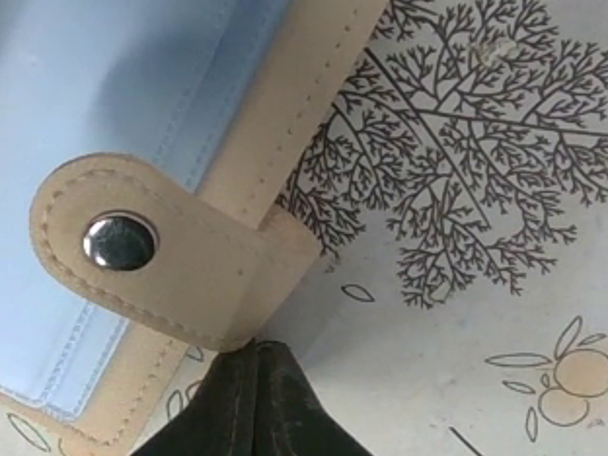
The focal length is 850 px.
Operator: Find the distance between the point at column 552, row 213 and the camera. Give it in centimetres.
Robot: 13.4 centimetres
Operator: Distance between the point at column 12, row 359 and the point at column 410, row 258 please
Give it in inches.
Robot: 2.9 inches
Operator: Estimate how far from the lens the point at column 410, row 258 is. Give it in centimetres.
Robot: 14.0 centimetres
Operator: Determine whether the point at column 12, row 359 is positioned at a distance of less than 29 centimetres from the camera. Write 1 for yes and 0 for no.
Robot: 1
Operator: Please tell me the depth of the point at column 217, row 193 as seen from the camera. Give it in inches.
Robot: 5.2 inches
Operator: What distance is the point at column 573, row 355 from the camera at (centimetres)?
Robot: 14.4 centimetres
